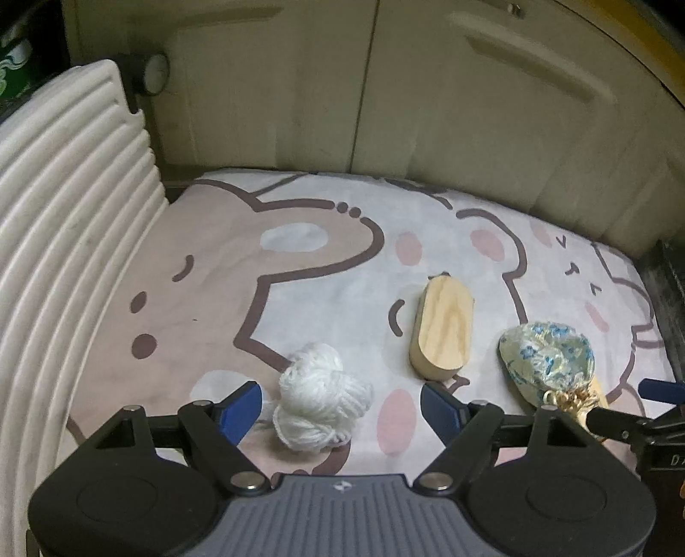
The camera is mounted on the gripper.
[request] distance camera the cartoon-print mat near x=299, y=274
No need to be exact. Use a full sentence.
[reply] The camera sees the cartoon-print mat near x=299, y=274 at a depth of 11 inches.
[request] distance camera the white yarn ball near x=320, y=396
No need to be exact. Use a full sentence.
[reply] The camera sees the white yarn ball near x=320, y=396 at a depth of 7 inches.
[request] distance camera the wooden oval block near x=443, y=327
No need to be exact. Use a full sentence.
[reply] The camera sees the wooden oval block near x=443, y=327 at a depth of 9 inches.
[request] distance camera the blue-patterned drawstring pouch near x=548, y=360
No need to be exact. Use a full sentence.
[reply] The camera sees the blue-patterned drawstring pouch near x=548, y=360 at a depth of 9 inches.
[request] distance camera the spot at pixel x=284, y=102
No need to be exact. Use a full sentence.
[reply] The camera sees the spot at pixel x=284, y=102 at a depth of 11 inches.
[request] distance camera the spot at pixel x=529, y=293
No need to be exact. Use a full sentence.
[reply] The camera sees the spot at pixel x=529, y=293 at a depth of 12 inches.
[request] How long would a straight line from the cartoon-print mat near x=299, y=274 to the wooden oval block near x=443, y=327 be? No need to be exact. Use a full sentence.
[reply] Measured in 3D, the distance from the cartoon-print mat near x=299, y=274 to the wooden oval block near x=443, y=327 is 5 inches.
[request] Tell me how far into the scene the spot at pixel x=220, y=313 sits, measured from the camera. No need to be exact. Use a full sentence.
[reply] The spot at pixel x=220, y=313 has a depth from the camera of 10 inches.
